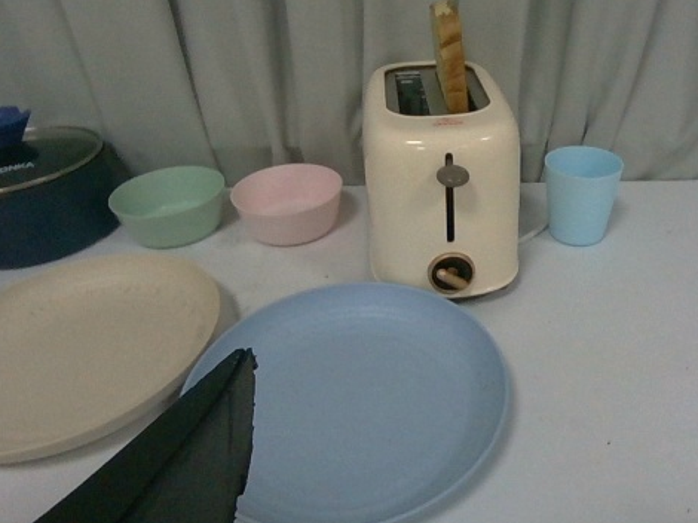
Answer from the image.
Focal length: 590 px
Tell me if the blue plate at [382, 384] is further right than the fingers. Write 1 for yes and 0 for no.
0
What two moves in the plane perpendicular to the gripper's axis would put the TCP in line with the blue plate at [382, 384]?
Left by 4.0 cm; down by 25.5 cm.
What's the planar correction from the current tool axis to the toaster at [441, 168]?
Right by 0.4 cm; down by 12.0 cm.
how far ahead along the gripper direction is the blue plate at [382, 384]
Approximately 24.3 cm.
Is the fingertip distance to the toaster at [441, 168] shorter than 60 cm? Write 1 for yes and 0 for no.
1
